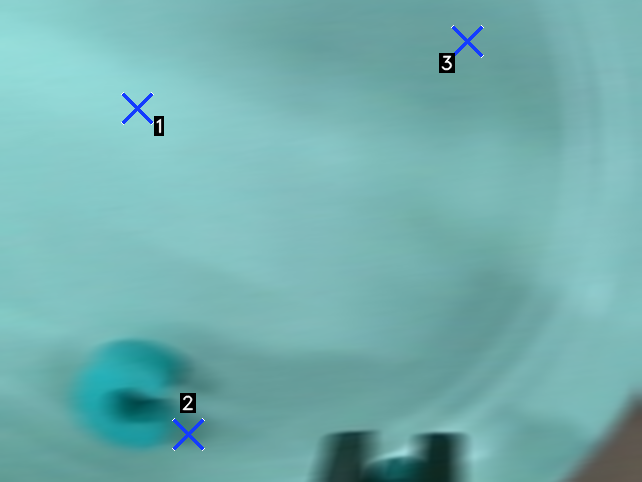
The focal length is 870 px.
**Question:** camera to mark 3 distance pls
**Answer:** The camera is 6.5 inches from mark 3.

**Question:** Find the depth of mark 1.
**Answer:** 7.3 inches.

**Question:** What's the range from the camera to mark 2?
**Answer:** The camera is 8.4 inches from mark 2.

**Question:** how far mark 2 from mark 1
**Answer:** Straight line: 3.1 inches.

